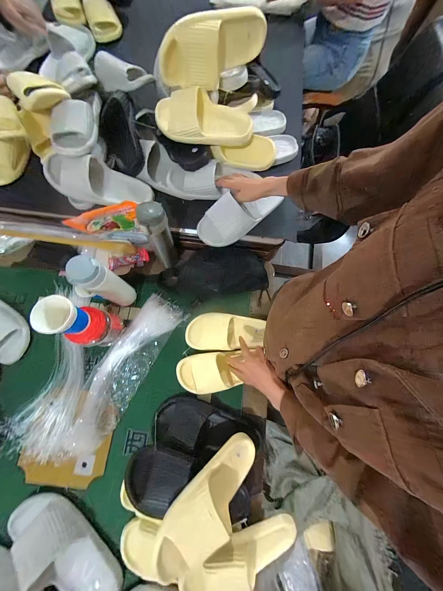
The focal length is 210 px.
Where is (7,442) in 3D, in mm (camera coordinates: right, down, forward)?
(-547, 375, 532)

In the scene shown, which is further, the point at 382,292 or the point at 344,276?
the point at 344,276

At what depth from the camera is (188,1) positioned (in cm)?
86.8

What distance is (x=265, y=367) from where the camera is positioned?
18.03 inches

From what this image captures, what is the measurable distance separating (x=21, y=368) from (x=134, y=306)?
33.6 cm

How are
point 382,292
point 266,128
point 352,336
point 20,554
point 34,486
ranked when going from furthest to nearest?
point 266,128 > point 34,486 > point 20,554 > point 352,336 > point 382,292

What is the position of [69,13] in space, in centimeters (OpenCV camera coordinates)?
(-59.5, -110.0, 81.4)

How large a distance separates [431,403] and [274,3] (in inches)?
55.18

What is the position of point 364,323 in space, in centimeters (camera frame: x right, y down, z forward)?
(15.0, 2.9, 21.7)

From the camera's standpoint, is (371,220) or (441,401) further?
(371,220)

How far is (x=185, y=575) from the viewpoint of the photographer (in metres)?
0.403

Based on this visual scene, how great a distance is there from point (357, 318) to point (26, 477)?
80.2 cm

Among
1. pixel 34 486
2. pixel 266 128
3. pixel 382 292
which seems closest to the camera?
pixel 382 292

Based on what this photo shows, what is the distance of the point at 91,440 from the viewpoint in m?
0.513

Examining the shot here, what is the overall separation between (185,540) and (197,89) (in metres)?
0.890

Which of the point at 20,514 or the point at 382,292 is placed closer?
the point at 382,292

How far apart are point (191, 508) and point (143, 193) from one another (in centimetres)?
72.9

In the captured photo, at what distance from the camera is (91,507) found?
0.510m

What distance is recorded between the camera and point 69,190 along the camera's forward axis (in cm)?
52.8

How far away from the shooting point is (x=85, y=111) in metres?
0.530

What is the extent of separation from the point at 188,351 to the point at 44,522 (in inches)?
19.08

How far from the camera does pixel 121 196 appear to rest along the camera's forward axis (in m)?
0.571

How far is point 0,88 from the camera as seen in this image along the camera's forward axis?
625mm
